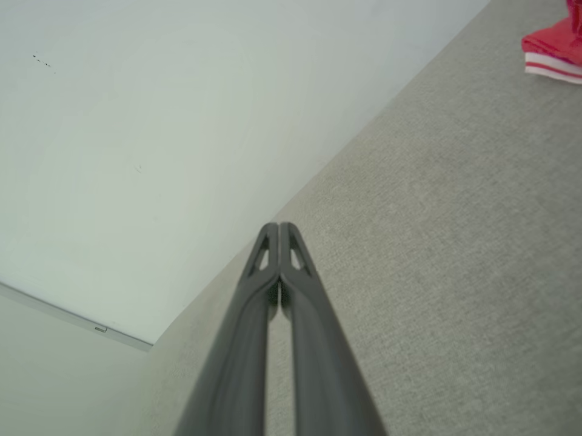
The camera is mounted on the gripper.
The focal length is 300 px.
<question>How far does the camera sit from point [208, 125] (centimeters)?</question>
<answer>59.9 cm.</answer>
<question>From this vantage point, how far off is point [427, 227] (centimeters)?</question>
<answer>22.3 cm.</answer>
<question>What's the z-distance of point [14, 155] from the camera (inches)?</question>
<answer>24.6 in.</answer>
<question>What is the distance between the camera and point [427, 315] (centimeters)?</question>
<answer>18.9 cm.</answer>
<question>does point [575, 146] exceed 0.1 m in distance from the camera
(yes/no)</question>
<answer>Yes.</answer>
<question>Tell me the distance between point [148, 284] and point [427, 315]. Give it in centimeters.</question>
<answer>86.7 cm.</answer>
